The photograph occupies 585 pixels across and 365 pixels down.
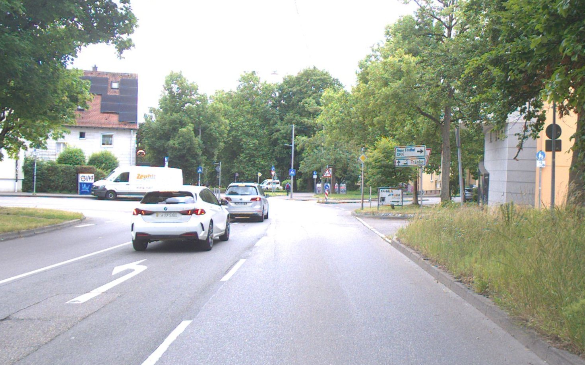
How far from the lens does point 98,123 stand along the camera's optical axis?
211ft

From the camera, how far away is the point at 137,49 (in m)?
22.6

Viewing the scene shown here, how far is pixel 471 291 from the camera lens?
8720 mm

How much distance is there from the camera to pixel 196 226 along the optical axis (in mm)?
14310

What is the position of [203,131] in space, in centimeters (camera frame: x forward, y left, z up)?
(7238, 987, 542)

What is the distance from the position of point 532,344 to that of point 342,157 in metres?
66.2

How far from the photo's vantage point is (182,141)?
68458 millimetres

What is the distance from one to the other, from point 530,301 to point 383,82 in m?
23.4

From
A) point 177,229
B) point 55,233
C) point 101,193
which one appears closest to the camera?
point 177,229

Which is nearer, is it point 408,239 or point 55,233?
point 408,239

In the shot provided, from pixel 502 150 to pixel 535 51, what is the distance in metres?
30.7

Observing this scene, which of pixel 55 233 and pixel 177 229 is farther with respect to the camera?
pixel 55 233

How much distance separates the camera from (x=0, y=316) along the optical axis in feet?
25.9

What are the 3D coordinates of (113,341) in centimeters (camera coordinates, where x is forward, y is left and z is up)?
(653, 178, -151)

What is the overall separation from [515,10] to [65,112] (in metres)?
19.7

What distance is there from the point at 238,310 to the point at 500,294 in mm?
3343

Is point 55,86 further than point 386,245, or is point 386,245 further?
point 55,86

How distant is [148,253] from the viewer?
14992mm

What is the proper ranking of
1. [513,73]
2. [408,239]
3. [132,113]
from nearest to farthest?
1. [513,73]
2. [408,239]
3. [132,113]

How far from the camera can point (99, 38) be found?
21.1 m

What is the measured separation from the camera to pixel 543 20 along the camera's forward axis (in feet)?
20.0

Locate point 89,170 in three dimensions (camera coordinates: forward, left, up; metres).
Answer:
(52.48, 16.19, 0.90)

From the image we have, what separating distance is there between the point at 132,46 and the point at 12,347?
55.2ft
